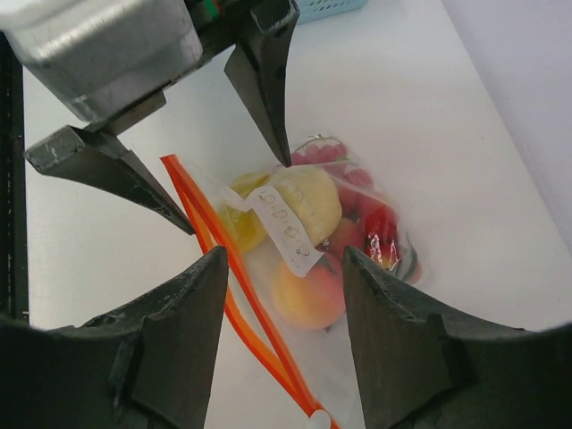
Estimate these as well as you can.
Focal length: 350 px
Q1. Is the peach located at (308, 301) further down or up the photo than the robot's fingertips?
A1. The peach located at (308, 301) is further down in the photo.

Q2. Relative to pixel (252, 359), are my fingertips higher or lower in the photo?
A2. In the photo, the fingertips appear higher than pixel (252, 359).

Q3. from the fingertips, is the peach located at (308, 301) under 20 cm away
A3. yes

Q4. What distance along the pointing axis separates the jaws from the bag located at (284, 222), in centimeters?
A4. Still 9.1 cm.

